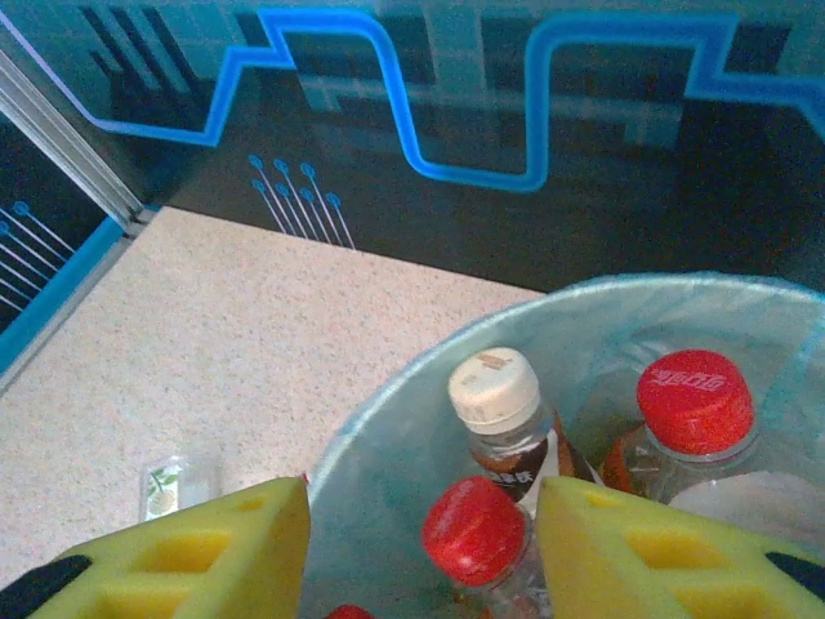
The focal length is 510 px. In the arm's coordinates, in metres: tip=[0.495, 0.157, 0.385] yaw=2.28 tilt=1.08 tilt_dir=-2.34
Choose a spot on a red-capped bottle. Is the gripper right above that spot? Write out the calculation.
Red-capped bottle: at (473, 529)
Going straight down, the gripper lands at: (462, 560)
Gap right in the image ~ 0.004 m
Gap up in the image ~ 0.008 m
Image right, in the arm's axes = (cos(yaw), sin(yaw)) = (cos(2.28), sin(2.28)) = (-0.651, 0.759)
Image up, in the arm's axes = (-sin(yaw), cos(yaw)) = (-0.759, -0.651)
Move = gap right * image right + gap up * image up = 0.004 * (-0.651, 0.759) + 0.008 * (-0.759, -0.651) = (-0.009, -0.002) m
Target = tip + move = (0.495, 0.157) + (-0.009, -0.002) = (0.486, 0.155) m
Distance to move = sqrt((-0.009)**2 + (-0.002)**2) = 0.009 m
Lined up (within 0.02 m)? 0.009 < 0.02, so yes
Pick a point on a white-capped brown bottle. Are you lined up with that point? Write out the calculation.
White-capped brown bottle: at (494, 390)
Going straight down, the gripper lands at: (462, 560)
Gap right in the image ~ 0.014 m
Gap up in the image ~ 0.056 m
Image right, in the arm's axes = (cos(yaw), sin(yaw)) = (cos(2.28), sin(2.28)) = (-0.651, 0.759)
Image up, in the arm's axes = (-sin(yaw), cos(yaw)) = (-0.759, -0.651)
Move = gap right * image right + gap up * image up = 0.014 * (-0.651, 0.759) + 0.056 * (-0.759, -0.651) = (-0.052, -0.026) m
Target = tip + move = (0.495, 0.157) + (-0.052, -0.026) = (0.443, 0.131) m
Distance to move = sqrt((-0.052)**2 + (-0.026)**2) = 0.058 m
Lined up (within 0.02 m)? 0.058 >= 0.02, so no
